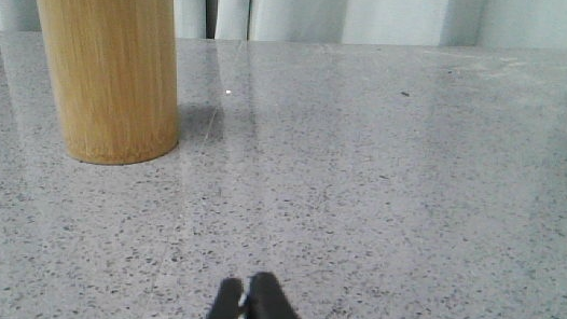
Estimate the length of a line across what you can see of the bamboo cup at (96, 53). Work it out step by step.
Actual span ≈ 7.7 cm
Edge pixels: (47, 56), (174, 49)
Span in pixels = √((174 − 47)² + (56 − 49)²) = 127 px
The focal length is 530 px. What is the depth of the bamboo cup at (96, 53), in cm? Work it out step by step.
Distance = focal length × actual span / span in pixels = 530 × 7.7 / 127 = 32.1 cm
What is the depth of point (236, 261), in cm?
25.5
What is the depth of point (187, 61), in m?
0.566
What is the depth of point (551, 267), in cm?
25.4
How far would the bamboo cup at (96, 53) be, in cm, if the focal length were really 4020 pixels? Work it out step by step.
Distance = focal length × actual span / span in pixels = 4020 × 7.7 / 127 = 243.7 cm
